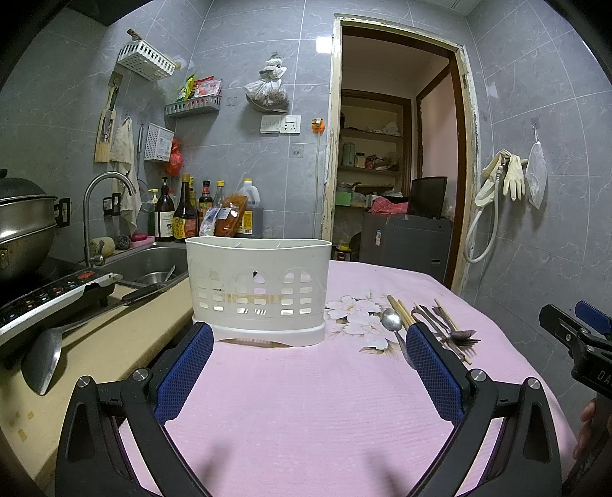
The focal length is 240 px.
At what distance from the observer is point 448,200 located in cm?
132.7

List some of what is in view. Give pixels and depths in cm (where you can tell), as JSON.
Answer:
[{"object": "spoon", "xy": [392, 319], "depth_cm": 34.4}, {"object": "ladle", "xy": [42, 359]}, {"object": "white slotted utensil holder", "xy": [258, 285], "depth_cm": 26.7}, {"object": "sink", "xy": [153, 264], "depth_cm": 73.3}, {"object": "induction hob", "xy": [46, 298]}, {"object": "counter", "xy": [115, 344], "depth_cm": 21.3}]

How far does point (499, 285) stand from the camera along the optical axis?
807 millimetres

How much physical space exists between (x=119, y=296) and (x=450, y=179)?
175.2cm

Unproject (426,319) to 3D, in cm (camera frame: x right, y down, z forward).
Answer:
(20.5, 10.6, 35.9)

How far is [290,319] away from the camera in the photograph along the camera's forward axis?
282mm

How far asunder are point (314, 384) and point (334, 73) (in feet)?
3.753

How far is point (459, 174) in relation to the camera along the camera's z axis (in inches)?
38.68

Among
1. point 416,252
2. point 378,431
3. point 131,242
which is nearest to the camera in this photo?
point 378,431

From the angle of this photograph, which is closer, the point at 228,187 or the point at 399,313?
the point at 399,313

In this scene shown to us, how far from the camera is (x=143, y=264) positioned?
692 mm

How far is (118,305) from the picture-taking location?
0.301 meters

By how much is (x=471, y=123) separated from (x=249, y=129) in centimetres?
108.8

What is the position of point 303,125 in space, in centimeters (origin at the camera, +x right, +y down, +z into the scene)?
(-1.6, -56.1, 88.3)

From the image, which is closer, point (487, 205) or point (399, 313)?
point (399, 313)

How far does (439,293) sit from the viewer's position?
47.5 centimetres

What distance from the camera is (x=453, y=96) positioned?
43.44 inches

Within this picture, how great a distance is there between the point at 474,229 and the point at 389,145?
1518mm
